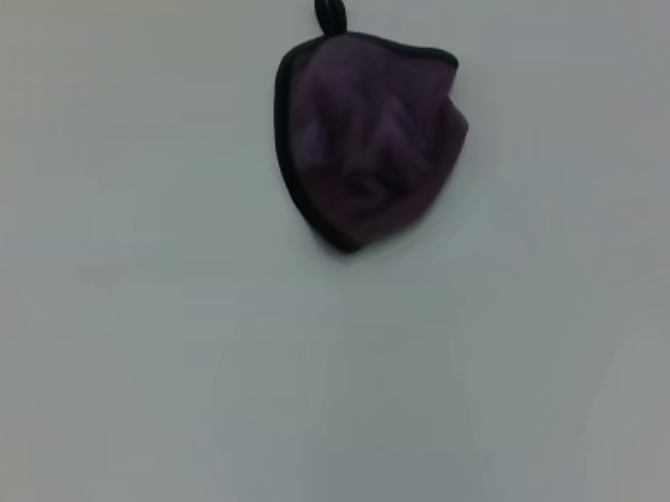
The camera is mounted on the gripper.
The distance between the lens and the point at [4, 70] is 63.6 cm.
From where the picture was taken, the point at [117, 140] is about 61.1 cm away.
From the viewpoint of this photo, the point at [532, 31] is 69.2 cm away.
